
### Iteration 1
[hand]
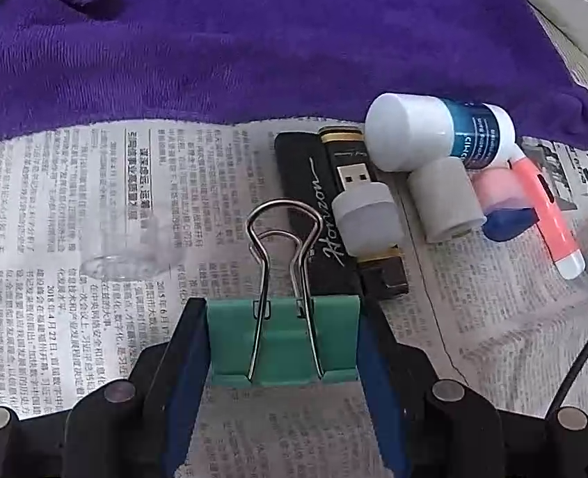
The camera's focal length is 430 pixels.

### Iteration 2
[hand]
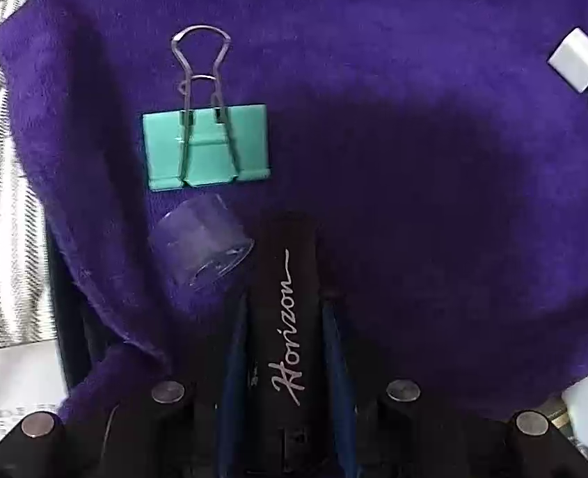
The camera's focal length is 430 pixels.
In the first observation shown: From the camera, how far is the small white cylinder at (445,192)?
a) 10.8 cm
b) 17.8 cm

b) 17.8 cm


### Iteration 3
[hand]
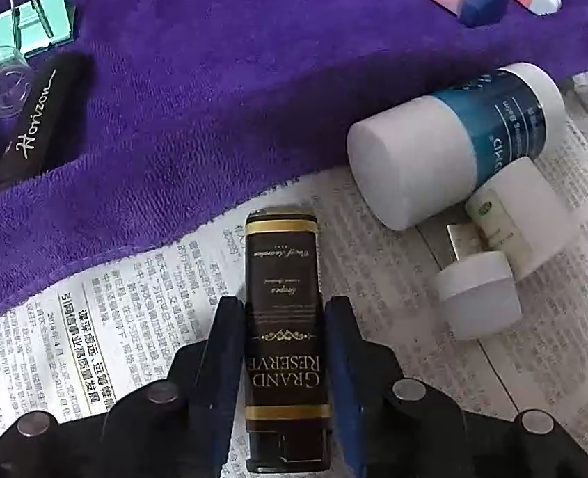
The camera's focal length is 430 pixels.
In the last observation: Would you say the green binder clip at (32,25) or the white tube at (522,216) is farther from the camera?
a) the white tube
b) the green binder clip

b) the green binder clip

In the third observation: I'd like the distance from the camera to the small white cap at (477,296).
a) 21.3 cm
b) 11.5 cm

b) 11.5 cm

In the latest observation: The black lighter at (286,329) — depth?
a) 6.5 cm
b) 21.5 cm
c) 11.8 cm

c) 11.8 cm

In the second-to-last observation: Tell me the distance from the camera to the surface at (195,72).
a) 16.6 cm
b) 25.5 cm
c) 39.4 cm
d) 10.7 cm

a) 16.6 cm

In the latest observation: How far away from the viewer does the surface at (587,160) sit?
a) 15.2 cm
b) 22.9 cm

a) 15.2 cm

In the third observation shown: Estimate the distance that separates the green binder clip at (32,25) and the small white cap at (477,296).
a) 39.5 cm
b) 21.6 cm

b) 21.6 cm

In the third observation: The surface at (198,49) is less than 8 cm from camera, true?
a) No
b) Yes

a) No

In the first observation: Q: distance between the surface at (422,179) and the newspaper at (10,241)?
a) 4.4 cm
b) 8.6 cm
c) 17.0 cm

c) 17.0 cm

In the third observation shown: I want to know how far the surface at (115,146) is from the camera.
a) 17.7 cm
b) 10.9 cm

b) 10.9 cm

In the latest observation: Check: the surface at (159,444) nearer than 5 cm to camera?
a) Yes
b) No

b) No

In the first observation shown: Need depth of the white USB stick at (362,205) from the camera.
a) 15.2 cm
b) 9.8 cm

a) 15.2 cm

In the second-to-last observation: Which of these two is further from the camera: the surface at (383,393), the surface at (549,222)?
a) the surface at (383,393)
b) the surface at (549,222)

b) the surface at (549,222)

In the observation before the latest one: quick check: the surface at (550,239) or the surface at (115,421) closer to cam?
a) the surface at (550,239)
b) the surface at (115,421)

b) the surface at (115,421)

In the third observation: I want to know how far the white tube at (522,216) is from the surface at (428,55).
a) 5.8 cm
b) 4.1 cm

a) 5.8 cm

